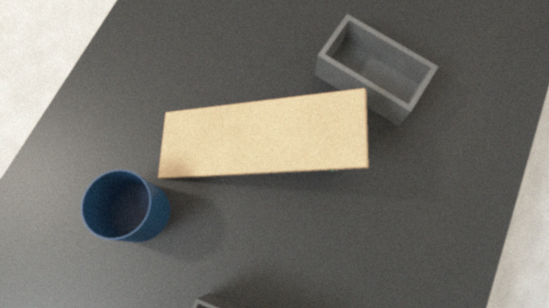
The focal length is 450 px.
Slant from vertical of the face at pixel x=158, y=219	1°
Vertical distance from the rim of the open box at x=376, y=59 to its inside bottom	5.0 centimeters
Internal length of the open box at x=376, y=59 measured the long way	11.0 centimeters
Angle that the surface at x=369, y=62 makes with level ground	1°
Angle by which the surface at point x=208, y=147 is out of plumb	66°
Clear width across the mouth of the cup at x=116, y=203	6.5 centimeters
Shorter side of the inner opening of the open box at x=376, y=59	5.3 centimeters
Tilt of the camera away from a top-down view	13°
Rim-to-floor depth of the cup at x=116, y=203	7.3 centimeters
